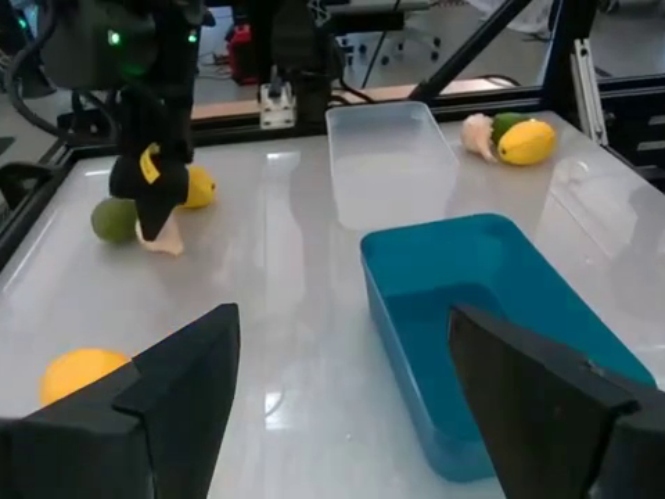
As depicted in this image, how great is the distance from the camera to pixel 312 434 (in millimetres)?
307

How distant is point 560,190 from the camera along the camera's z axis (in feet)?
1.76

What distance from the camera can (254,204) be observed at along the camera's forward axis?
53.8cm

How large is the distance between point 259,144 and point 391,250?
0.36 m

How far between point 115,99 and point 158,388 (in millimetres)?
372

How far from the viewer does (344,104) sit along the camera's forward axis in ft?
2.33

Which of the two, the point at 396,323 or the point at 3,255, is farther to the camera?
the point at 3,255

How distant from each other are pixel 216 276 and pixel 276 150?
0.896 ft

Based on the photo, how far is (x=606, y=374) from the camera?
0.236 feet

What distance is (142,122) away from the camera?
0.37m

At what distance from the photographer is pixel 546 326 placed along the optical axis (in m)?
0.34

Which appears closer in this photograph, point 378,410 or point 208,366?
point 208,366

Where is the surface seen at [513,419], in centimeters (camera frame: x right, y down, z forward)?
(3.2, 3.0, 8.2)

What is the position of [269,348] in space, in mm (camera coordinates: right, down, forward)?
(-52, 82, 366)

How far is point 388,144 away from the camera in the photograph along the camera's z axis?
613 mm

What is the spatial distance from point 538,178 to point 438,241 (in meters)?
0.25

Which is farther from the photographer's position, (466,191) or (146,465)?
(466,191)

